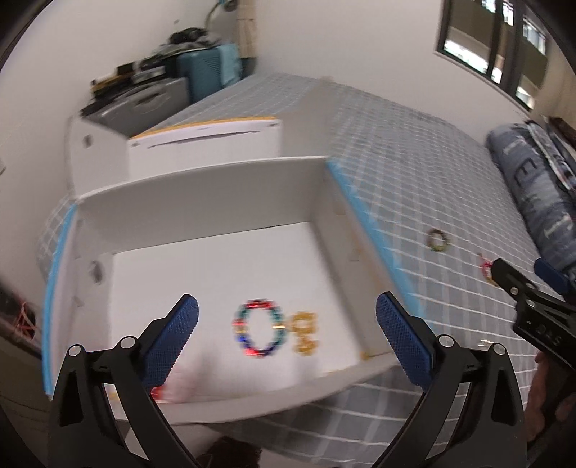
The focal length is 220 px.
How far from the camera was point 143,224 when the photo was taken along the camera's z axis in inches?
9.99

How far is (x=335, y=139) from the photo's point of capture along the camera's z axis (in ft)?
2.027

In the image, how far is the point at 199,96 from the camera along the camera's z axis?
0.817 meters

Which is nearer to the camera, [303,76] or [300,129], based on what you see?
[300,129]

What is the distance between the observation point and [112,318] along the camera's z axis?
21.6 cm

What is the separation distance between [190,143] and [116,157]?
0.531 feet

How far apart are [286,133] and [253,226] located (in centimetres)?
22.3

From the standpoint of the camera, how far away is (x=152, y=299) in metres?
0.244

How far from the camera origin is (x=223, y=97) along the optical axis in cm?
79.2

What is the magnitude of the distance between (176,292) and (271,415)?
7.48 inches

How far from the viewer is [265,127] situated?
44.4 centimetres

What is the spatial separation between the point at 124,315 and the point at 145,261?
86mm

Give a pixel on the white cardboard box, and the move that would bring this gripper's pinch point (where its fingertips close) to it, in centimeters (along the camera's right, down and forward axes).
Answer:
(202, 187), offset (-9.9, -9.2, 11.2)

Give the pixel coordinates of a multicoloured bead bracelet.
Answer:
[260, 333]

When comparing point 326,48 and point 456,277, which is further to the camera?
point 326,48

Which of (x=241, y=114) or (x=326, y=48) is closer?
(x=241, y=114)

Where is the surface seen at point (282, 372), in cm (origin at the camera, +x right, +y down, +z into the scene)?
(-0.4, 15.2, 21.5)

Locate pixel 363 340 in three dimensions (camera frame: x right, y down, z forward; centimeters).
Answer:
(9.4, 12.7, 23.7)

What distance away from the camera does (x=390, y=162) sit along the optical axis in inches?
22.35
